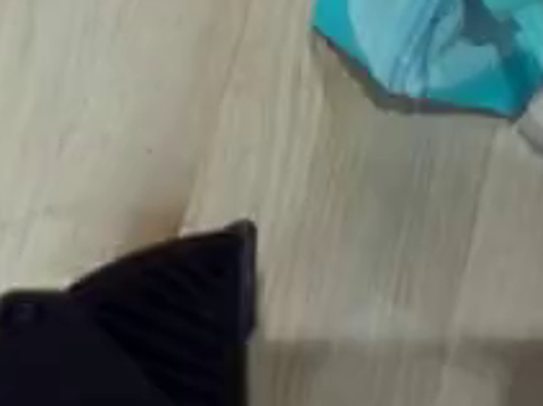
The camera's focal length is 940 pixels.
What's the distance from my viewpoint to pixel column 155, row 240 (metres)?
Estimated at 0.305 metres.

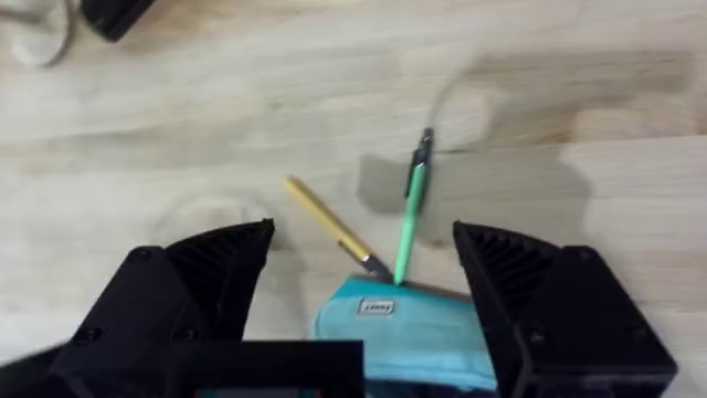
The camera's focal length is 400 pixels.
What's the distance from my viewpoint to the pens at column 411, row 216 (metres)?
Estimated at 0.367 metres.

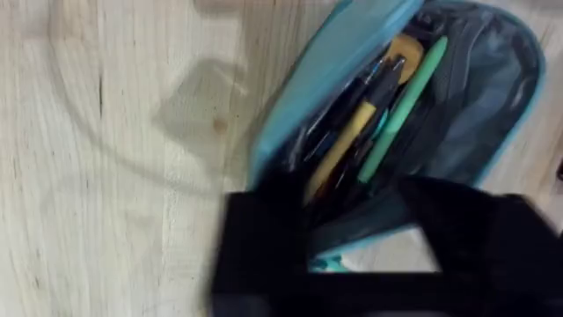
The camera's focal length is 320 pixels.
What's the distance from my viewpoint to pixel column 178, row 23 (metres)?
Estimated at 0.219 metres.

